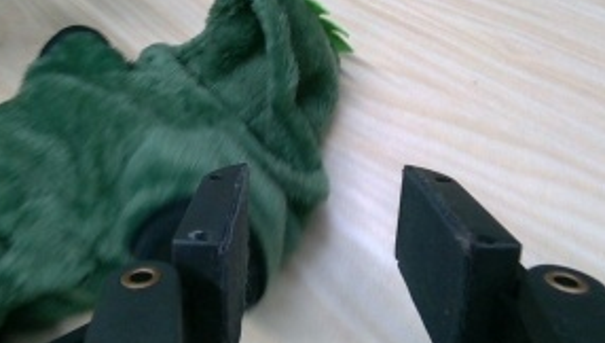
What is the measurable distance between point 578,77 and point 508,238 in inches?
7.92

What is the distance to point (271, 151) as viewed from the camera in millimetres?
192

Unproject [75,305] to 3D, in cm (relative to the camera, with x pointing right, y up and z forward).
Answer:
(-9.2, -5.4, 18.0)

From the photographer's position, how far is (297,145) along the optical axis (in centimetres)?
19.5

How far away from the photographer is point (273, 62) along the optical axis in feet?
0.624

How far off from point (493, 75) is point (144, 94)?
0.173 metres

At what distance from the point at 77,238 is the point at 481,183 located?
6.72 inches

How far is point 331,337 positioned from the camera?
0.173 meters

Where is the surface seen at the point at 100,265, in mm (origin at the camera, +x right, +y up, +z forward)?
(-80, -37, 177)

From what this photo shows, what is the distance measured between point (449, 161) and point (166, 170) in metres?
0.126

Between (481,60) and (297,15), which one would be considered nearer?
(297,15)

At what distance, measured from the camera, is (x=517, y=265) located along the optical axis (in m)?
0.073

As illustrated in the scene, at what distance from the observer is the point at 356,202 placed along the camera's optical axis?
20.4 cm

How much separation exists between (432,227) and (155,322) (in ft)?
0.171

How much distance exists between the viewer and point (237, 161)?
0.573 feet

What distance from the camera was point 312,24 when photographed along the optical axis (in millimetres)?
210

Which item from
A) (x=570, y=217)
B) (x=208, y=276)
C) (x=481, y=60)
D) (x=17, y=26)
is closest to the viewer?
(x=208, y=276)

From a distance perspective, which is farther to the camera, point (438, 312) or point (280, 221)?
point (280, 221)

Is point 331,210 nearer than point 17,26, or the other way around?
point 331,210

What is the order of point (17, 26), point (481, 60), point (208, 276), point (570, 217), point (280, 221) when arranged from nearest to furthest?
point (208, 276)
point (280, 221)
point (570, 217)
point (481, 60)
point (17, 26)

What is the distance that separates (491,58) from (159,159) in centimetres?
18.1

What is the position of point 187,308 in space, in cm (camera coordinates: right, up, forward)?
(-1.8, -2.2, 7.2)

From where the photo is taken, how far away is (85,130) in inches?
7.18
